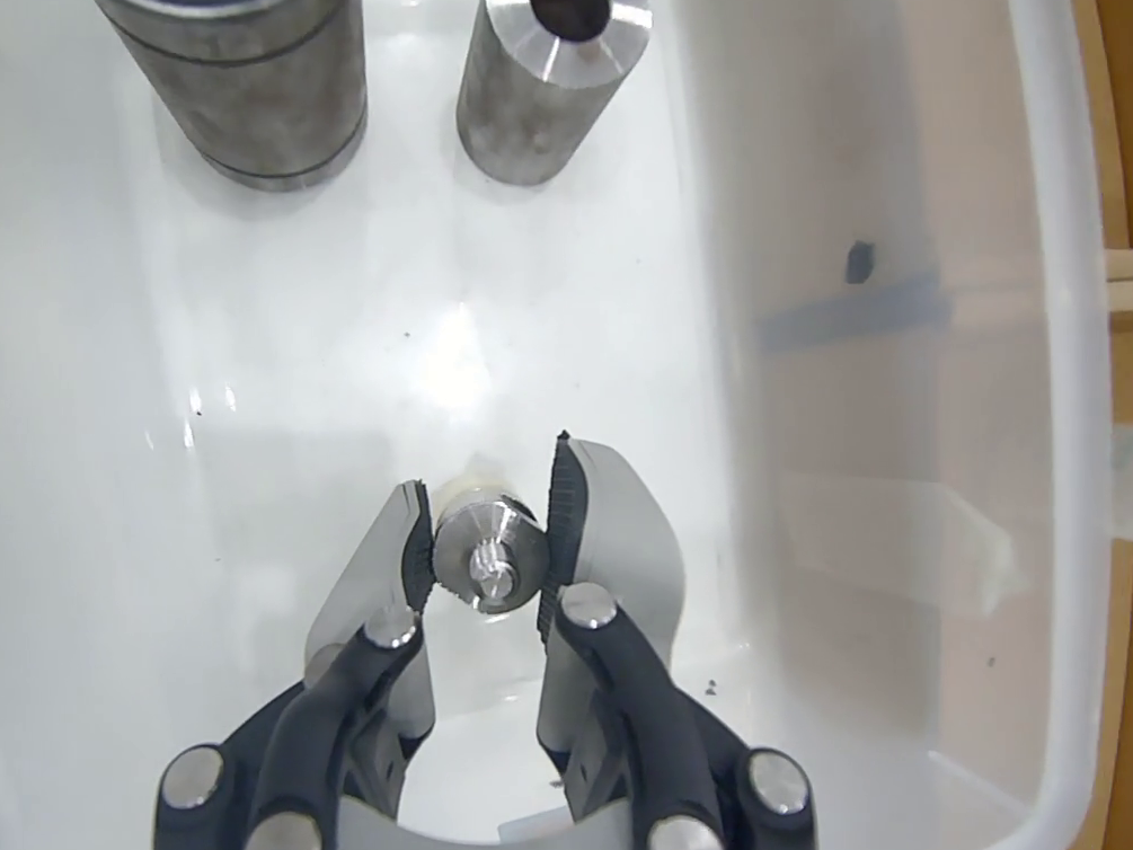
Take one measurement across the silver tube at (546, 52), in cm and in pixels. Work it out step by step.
Physical span ≈ 3.6 cm
Endpoints: (472, 36), (630, 71)
Apparent span = √((630 − 472)² + (71 − 36)²) = 162 px
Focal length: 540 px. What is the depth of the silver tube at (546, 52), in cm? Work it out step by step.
Distance = focal length × physical span ÷ apparent span = 540 × 3.6 ÷ 162 = 12.0 cm
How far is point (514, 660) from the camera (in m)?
0.179
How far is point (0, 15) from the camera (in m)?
0.125
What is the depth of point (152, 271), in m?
0.145
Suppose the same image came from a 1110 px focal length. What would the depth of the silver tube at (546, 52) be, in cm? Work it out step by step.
Distance = focal length × physical span ÷ apparent span = 1110 × 3.6 ÷ 162 = 24.7 cm
